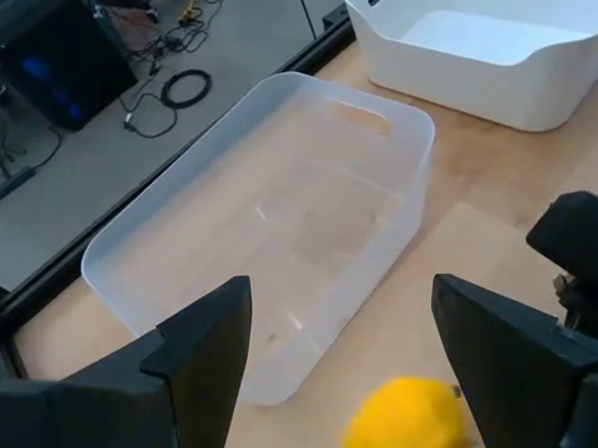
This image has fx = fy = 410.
[INFO] TCP correction for the yellow lemon: right: 3.8 cm, down: 8.8 cm
[INFO] measured depth of the yellow lemon: 18.2 cm
